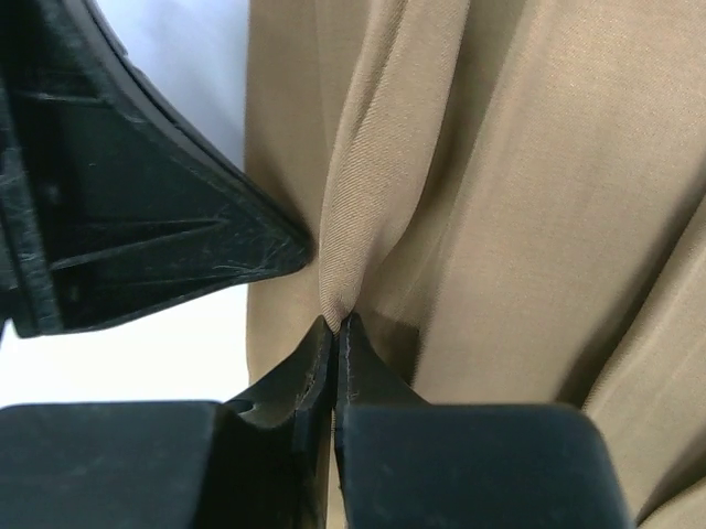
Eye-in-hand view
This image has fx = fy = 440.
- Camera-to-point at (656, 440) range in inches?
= 5.4
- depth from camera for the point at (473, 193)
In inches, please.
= 4.7
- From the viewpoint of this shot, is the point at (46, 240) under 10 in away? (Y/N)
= Y
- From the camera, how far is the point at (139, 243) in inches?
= 4.7
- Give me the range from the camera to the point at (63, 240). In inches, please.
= 4.3
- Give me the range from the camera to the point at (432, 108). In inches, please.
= 4.4
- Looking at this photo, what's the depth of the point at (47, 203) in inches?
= 4.0
